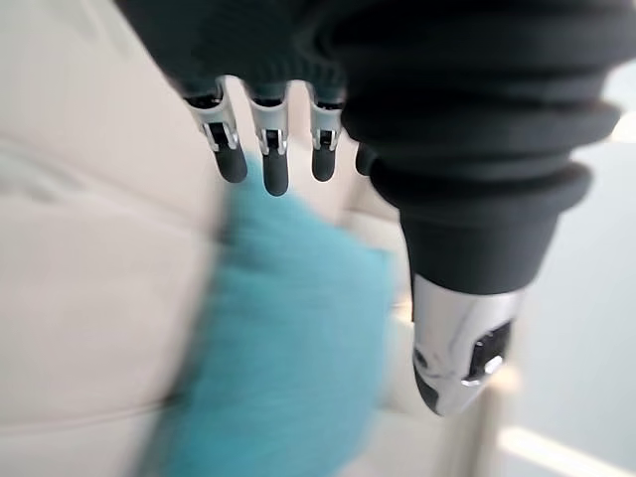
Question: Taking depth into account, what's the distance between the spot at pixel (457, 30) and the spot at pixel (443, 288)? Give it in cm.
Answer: 5 cm.

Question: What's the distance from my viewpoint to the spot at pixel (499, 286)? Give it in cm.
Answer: 7 cm.

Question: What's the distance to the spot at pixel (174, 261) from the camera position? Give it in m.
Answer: 0.28 m.

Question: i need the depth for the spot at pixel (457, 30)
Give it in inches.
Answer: 2 in.

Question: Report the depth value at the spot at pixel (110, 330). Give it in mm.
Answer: 246 mm.

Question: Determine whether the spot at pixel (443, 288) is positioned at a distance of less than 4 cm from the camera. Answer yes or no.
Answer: No.

